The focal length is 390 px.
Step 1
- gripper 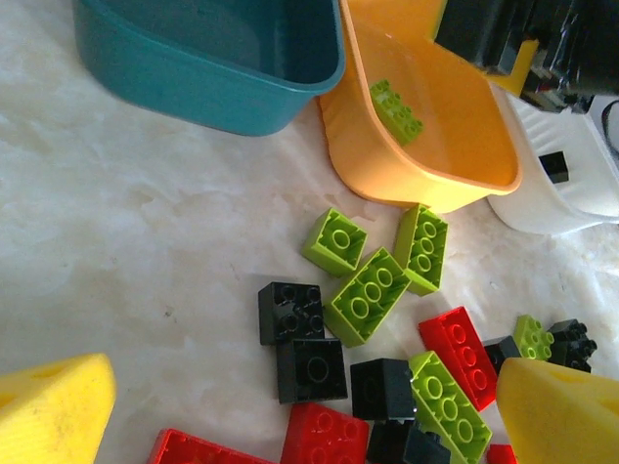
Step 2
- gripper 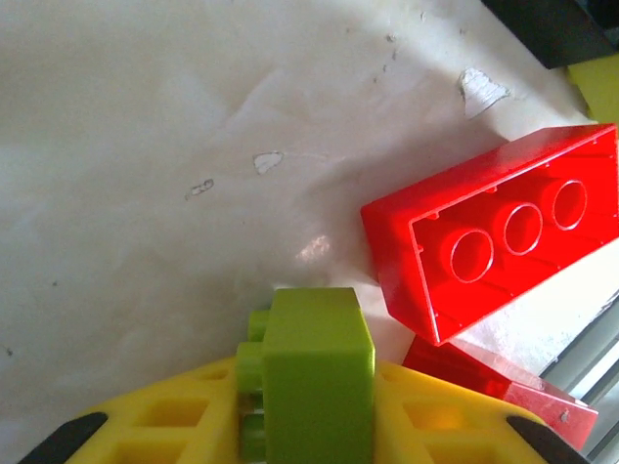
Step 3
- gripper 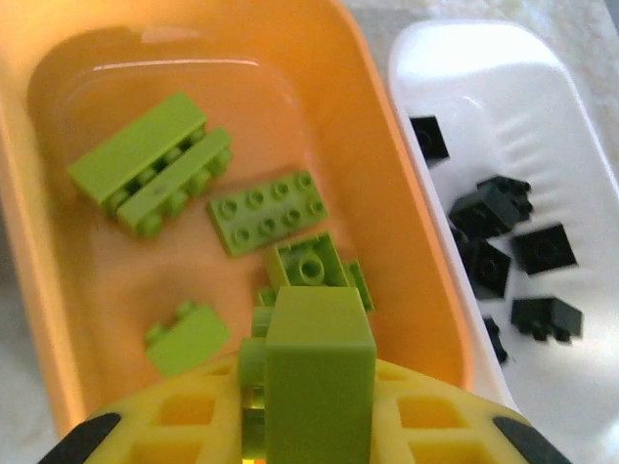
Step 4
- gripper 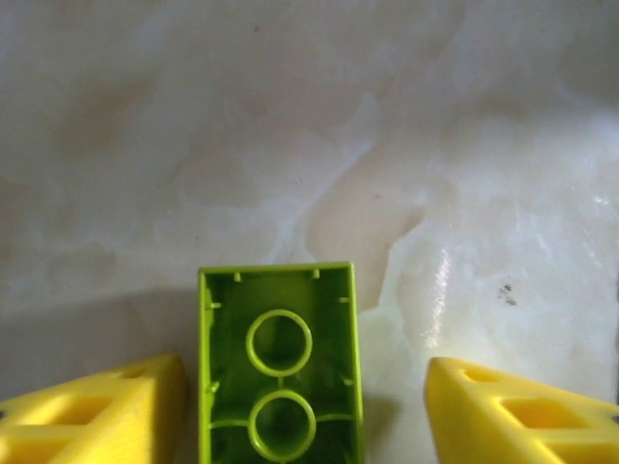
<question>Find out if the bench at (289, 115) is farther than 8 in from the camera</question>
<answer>No</answer>
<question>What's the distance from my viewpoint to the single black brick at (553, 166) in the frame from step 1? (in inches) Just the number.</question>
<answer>17.5</answer>
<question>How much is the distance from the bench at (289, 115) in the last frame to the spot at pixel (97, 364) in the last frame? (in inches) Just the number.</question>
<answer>3.2</answer>
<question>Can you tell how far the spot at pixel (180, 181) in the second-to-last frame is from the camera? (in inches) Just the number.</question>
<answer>6.8</answer>
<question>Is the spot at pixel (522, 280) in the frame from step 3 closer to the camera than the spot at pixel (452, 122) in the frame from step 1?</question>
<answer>Yes</answer>
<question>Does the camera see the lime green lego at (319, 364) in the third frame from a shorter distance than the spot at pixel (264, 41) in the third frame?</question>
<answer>Yes</answer>
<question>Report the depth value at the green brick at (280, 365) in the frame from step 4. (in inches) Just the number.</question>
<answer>3.2</answer>
